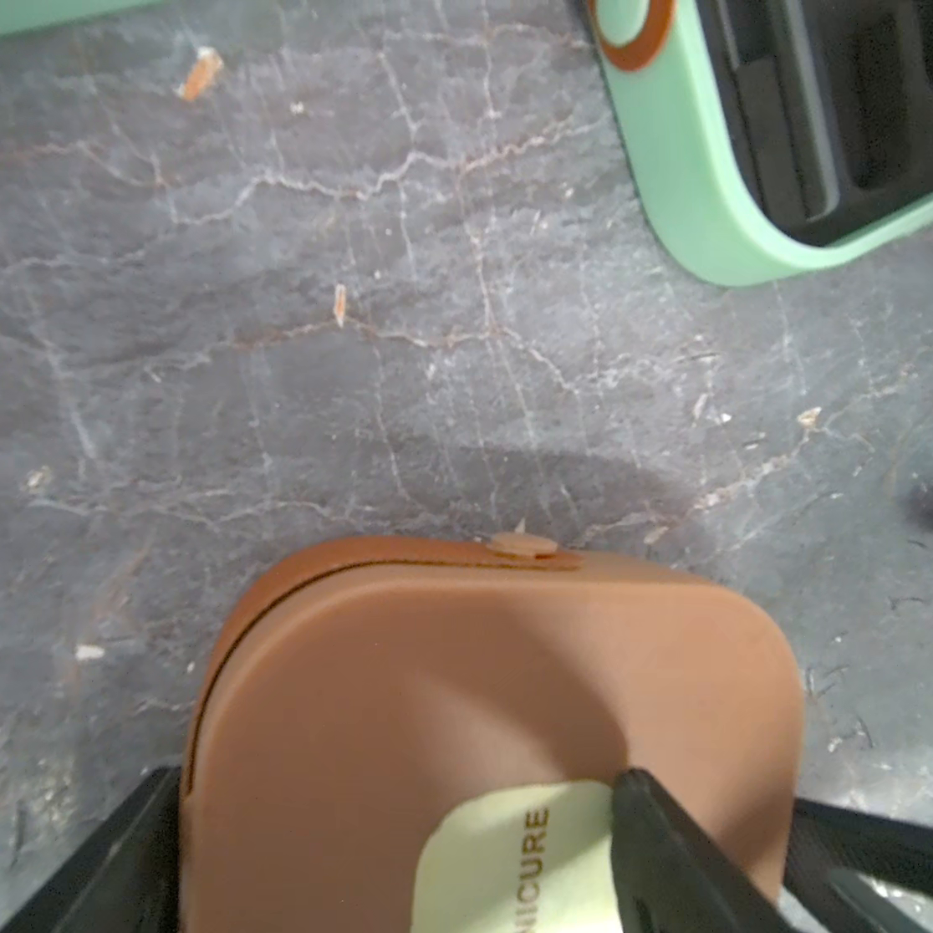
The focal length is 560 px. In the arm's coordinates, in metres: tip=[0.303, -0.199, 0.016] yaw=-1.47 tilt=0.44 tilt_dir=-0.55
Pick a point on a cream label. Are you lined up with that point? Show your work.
Cream label: at (509, 884)
Where the gripper would land: (395, 805)
Offset right in the picture ≈ 0.016 m
Offset up in the picture ≈ -0.009 m
Picture right, in the arm's axes = (cos(yaw), sin(yaw)) = (cos(-1.47), sin(-1.47)) = (0.101, -0.995)
Picture up, in the arm's axes = (-sin(yaw), cos(yaw)) = (0.995, 0.101)
Move = offset right × picture right + offset up × picture up = 0.016 × (0.101, -0.995) + (-0.009) × (0.995, 0.101) = (-0.007, -0.017) m
New position = tip + move = (0.303, -0.199) + (-0.007, -0.017) = (0.296, -0.216) m
Length of the move = √((-0.007)² + (-0.017)²) = 0.018 m
Lined up (within 0.02 m)? 0.018 < 0.02, so yes
